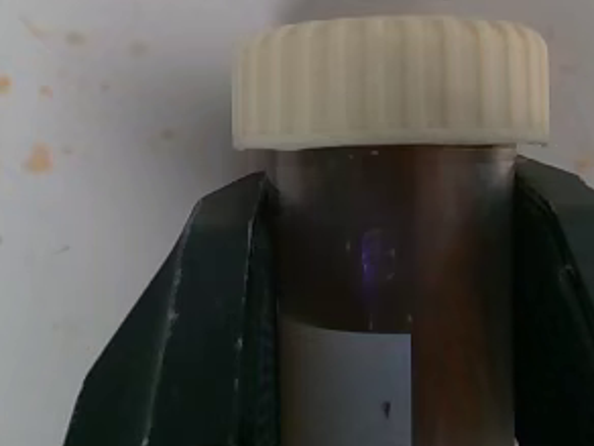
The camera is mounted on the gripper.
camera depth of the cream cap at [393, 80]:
77 millimetres
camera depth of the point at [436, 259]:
79 millimetres
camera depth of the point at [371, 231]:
79 millimetres
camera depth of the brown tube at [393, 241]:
79 millimetres
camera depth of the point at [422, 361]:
79 millimetres
